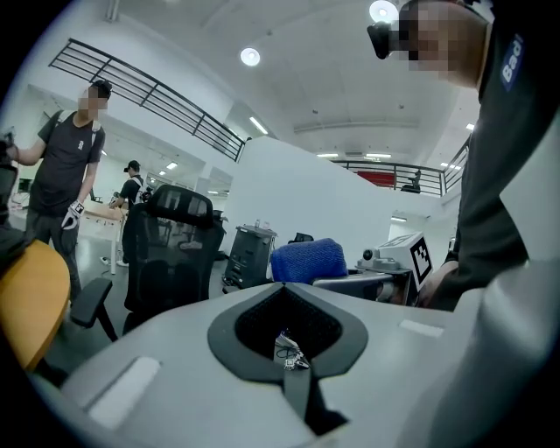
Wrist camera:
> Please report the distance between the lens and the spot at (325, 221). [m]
Somewhere near 2.07 meters.
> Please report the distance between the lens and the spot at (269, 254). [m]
Somewhere near 2.05 meters.
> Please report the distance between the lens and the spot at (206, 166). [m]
Somewhere near 3.04 meters.
